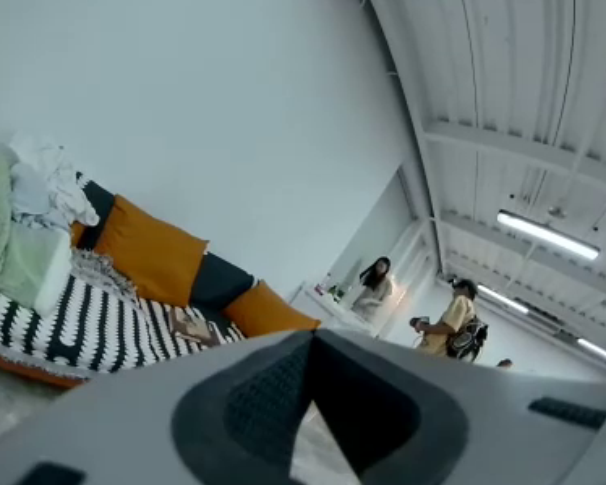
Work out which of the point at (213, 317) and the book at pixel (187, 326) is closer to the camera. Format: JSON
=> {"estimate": "book at pixel (187, 326)"}
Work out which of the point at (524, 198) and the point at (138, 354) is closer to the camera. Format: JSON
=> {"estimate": "point at (138, 354)"}
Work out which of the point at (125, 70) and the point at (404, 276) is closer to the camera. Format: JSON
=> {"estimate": "point at (125, 70)"}
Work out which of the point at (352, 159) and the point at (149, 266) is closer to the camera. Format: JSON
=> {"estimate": "point at (149, 266)"}
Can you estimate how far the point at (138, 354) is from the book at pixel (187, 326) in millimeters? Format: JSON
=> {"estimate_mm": 289}
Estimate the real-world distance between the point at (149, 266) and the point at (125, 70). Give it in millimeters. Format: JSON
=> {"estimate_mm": 789}
